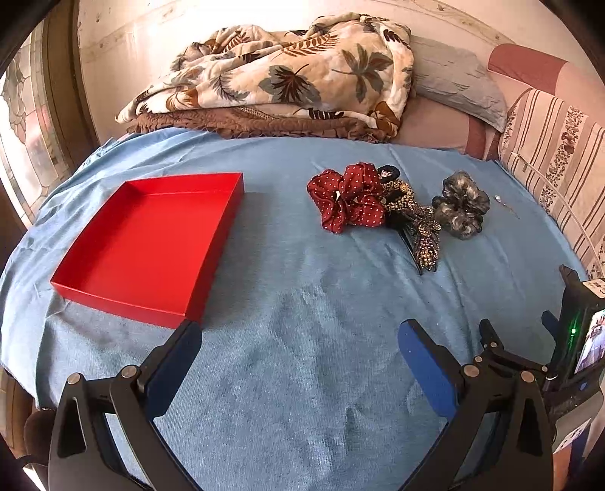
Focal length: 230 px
Estimate the distance from the camera to the empty red tray @ (125, 245).
10.2 in
Estimate depth: the jewelled leaf hair comb @ (416, 226).
9.4 in
Distance from the grey scrunchie @ (461, 205) to the red dotted scrunchie @ (348, 196)?
7.7 in
